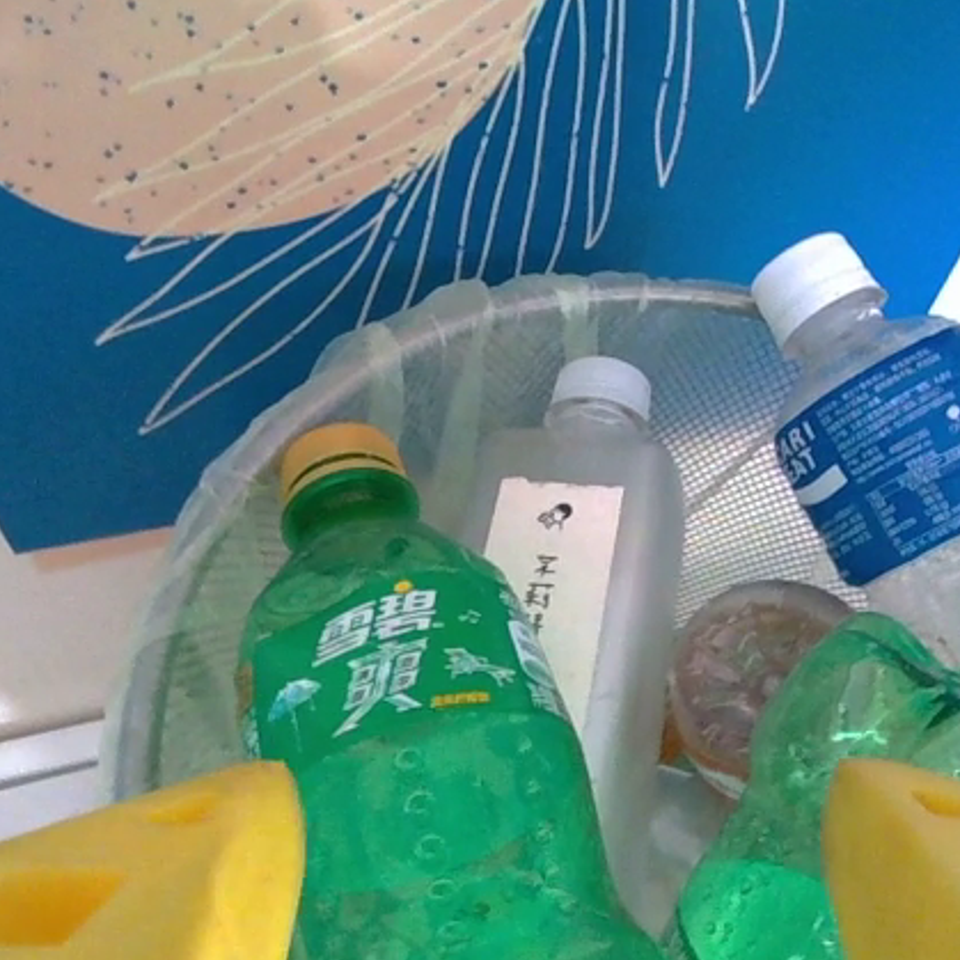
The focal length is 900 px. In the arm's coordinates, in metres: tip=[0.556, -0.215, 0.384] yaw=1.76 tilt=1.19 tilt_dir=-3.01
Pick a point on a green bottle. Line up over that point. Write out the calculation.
Green bottle: at (752, 942)
Spot straight below the gripper: (515, 939)
Gap right in the picture ≈ 0.047 m
Gap up in the picture ≈ 0.008 m
Picture right, in the arm's axes = (cos(yaw), sin(yaw)) = (cos(1.76), sin(1.76)) = (-0.188, 0.982)
Picture up, in the arm's axes = (-sin(yaw), cos(yaw)) = (-0.982, -0.188)
Move = gap right * picture right + gap up * picture up = 0.047 * (-0.188, 0.982) + 0.008 * (-0.982, -0.188) = (-0.017, 0.045) m
New position = tip + move = (0.556, -0.215) + (-0.017, 0.045) = (0.539, -0.170) m
Length of the move = sqrt((-0.017)^2 + 0.045^2) = 0.048 m
Lined up to begin with (within 0.02 m)? 0.048 >= 0.02, so no
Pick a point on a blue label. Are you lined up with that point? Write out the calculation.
Blue label: at (935, 441)
Spot straight below the gripper: (515, 939)
Gap right in the picture ≈ 0.097 m
Gap up in the picture ≈ 0.110 m
Picture right, in the arm's axes = (cos(yaw), sin(yaw)) = (cos(1.76), sin(1.76)) = (-0.188, 0.982)
Picture up, in the arm's axes = (-sin(yaw), cos(yaw)) = (-0.982, -0.188)
Move = gap right * picture right + gap up * picture up = 0.097 * (-0.188, 0.982) + 0.110 * (-0.982, -0.188) = (-0.126, 0.075) m
New position = tip + move = (0.556, -0.215) + (-0.126, 0.075) = (0.430, -0.140) m
Length of the move = sqrt((-0.126)^2 + 0.075^2) = 0.147 m
Lined up (within 0.02 m)? 0.147 >= 0.02, so no
